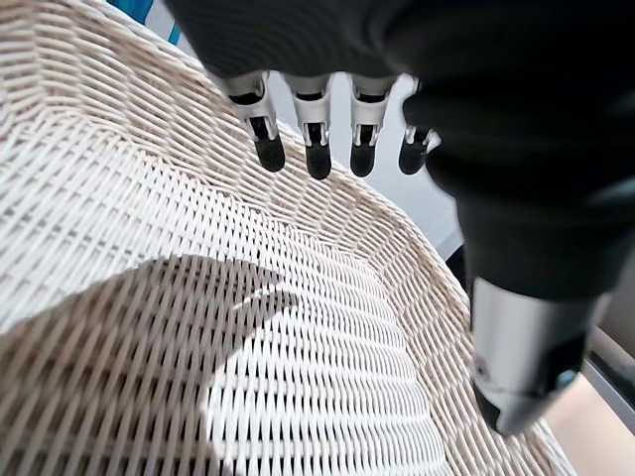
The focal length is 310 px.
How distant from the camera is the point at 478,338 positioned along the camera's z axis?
0.078m

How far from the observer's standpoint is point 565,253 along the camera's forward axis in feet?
0.178

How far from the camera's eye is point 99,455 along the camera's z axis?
10.6 cm

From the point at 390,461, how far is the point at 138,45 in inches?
11.33

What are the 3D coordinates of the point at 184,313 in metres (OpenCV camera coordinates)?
(-0.072, 0.030, 0.160)

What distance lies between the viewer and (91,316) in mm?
132

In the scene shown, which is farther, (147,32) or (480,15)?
(147,32)

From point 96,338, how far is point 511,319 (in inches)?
5.83

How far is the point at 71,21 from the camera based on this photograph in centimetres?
17.0

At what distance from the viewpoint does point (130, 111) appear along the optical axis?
204mm

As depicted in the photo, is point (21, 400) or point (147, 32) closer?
point (21, 400)

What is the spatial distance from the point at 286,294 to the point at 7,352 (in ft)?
0.453

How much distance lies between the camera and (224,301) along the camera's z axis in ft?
0.592

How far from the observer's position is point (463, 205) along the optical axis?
6.2 cm

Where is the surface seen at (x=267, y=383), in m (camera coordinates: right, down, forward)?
(-0.030, 0.067, 0.164)

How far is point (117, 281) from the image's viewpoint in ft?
0.488

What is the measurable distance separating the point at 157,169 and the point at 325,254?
5.89 inches

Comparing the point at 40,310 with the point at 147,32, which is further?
the point at 147,32

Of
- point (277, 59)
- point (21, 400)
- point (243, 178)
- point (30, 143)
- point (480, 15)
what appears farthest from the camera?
point (243, 178)

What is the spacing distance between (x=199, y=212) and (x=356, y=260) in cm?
16.0

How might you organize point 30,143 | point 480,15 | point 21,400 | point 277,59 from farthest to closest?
point 30,143, point 21,400, point 277,59, point 480,15

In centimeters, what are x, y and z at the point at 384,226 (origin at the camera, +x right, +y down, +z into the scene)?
(6.1, -3.0, 31.4)

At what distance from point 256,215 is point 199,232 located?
0.203 ft
